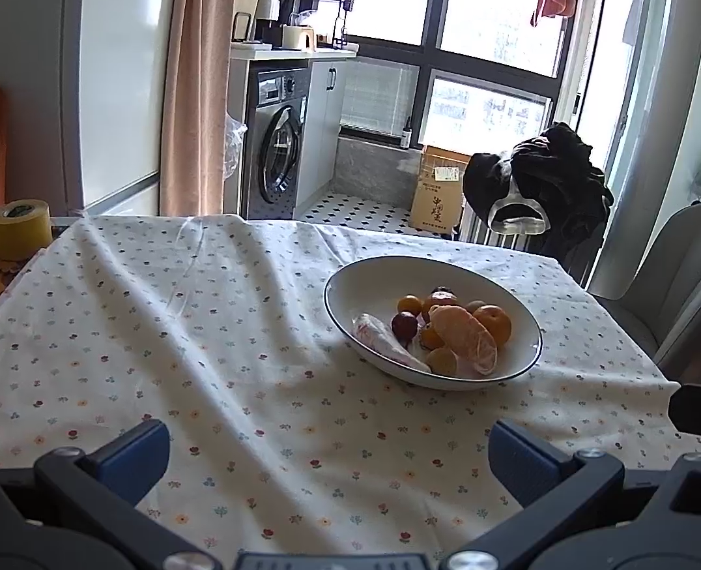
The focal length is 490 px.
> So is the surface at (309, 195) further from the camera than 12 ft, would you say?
No
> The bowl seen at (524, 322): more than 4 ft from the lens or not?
No
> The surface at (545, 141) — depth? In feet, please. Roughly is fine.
Estimated at 4 ft.
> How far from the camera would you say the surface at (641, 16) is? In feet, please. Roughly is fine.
I'd estimate 4 ft.
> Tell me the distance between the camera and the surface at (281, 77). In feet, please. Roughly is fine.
That's 6 ft.
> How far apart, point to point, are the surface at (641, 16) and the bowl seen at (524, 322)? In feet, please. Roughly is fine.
My estimate is 5 ft.
